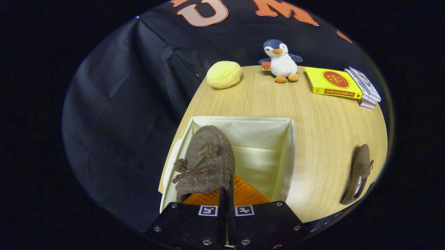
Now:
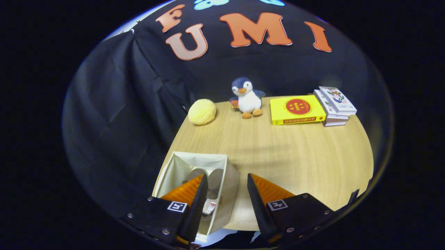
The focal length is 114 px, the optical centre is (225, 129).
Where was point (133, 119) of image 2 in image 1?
[138, 91]
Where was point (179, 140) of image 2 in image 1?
[195, 107]
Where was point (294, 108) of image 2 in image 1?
[333, 80]
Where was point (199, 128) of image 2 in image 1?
[221, 92]
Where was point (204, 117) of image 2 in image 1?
[229, 78]
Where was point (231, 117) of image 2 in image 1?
[261, 81]
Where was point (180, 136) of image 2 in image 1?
[197, 104]
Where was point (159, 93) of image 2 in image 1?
[169, 62]
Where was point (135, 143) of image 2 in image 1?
[141, 118]
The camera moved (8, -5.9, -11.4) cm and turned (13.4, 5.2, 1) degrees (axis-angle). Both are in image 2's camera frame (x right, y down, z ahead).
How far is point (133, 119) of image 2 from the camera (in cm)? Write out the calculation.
Match in image 1: (138, 91)
Lens distortion: too large to triangulate
Estimated depth ~ 63.0 cm
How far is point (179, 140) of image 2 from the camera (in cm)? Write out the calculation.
Match in image 1: (195, 107)
Lens distortion: small
With the camera's turn undone = (195, 107) rotated by (-13.4, -5.2, -1) degrees = (184, 134)
Parallax in y = 134 - 140 = -6 px, too small to triangulate
Estimated depth ~ 59.9 cm
